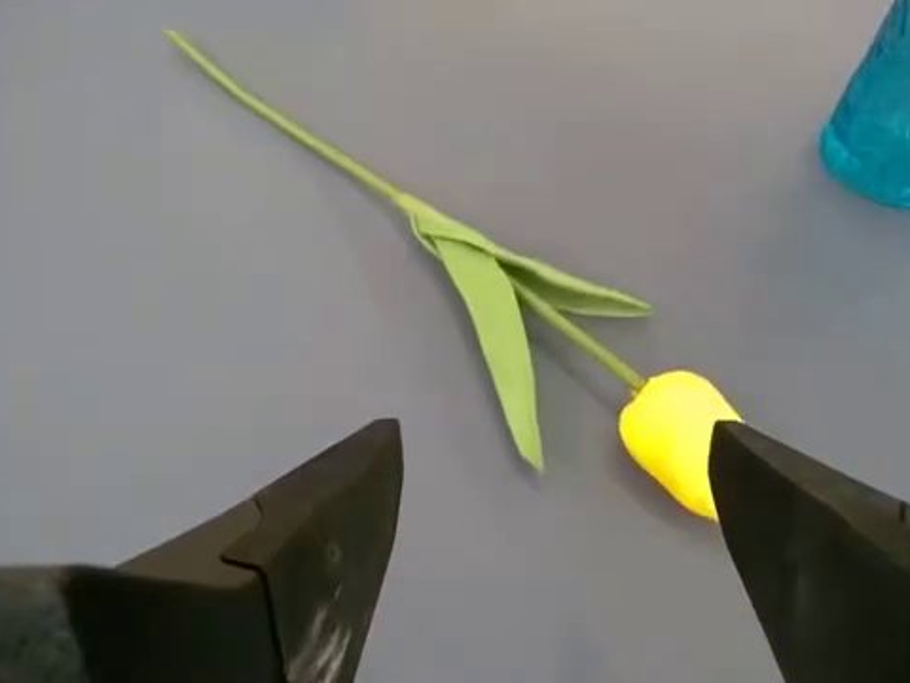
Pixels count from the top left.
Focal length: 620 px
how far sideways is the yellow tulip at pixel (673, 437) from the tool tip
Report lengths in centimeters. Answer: right by 3.9
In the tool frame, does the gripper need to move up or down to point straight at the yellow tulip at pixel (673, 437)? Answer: down
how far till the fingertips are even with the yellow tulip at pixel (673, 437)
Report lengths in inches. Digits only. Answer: 2.6
